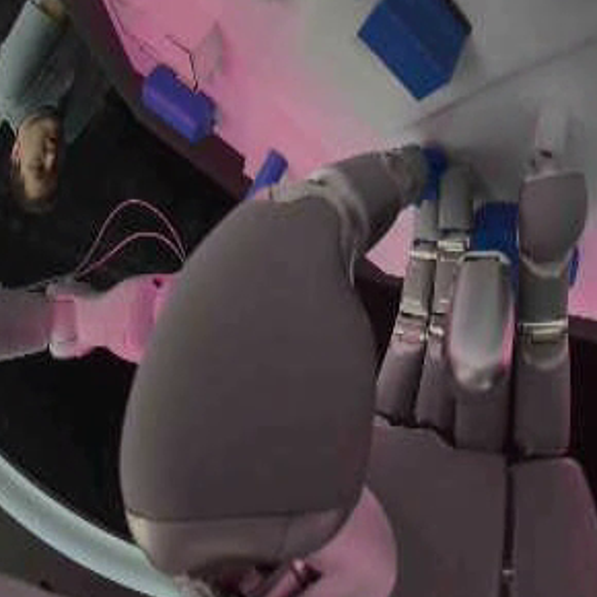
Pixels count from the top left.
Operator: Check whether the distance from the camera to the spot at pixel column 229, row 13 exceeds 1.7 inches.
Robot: yes
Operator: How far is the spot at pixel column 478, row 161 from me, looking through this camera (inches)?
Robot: 3.5 inches
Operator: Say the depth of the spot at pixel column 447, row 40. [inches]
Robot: 1.8 inches
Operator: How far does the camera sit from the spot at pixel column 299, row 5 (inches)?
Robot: 3.0 inches
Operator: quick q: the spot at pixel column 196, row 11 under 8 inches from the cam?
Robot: yes
